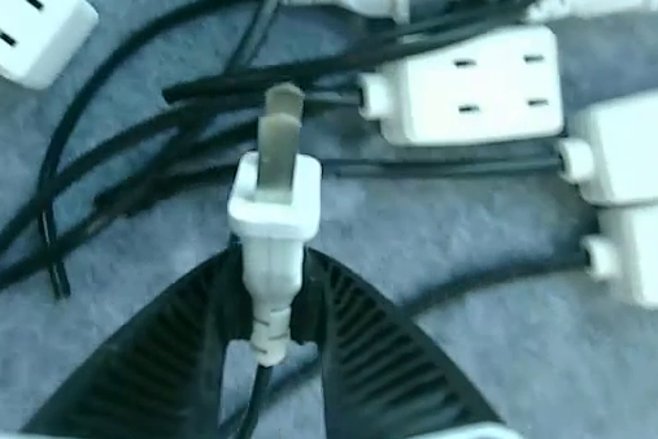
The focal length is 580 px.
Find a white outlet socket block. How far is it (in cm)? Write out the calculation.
Position in the image: (650, 252)
Opposite edges: (648, 206), (653, 307)
Size in the image = √((653 − 648)² + (307 − 206)²) = 101 px
Actual size ≈ 2.8 cm
Depth = focal length × actual size / size in the image = 580 × 2.8 / 101 = 16.1 cm
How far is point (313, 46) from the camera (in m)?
0.177
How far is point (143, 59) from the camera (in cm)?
17.4
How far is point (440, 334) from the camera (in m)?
0.178
